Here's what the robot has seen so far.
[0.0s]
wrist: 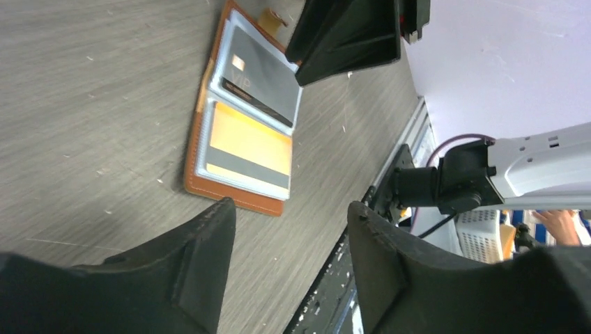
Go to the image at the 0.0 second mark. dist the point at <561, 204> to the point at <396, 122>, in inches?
Around 16.1 in, point to point.
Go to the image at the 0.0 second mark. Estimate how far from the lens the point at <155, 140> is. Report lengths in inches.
The point at <155, 140> sits about 7.5 in away.
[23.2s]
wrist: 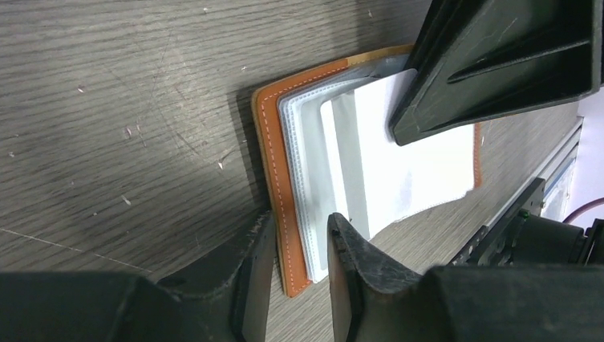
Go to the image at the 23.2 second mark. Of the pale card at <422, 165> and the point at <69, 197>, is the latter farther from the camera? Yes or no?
no
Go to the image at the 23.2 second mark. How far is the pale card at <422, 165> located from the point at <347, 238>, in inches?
About 3.8 in apart.
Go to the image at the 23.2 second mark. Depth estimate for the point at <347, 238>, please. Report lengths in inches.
Its depth is about 4.1 in.
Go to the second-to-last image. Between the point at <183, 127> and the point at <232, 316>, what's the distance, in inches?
Approximately 5.6 in.
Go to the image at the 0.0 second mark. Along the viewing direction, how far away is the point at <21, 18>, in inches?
5.6 in, roughly.
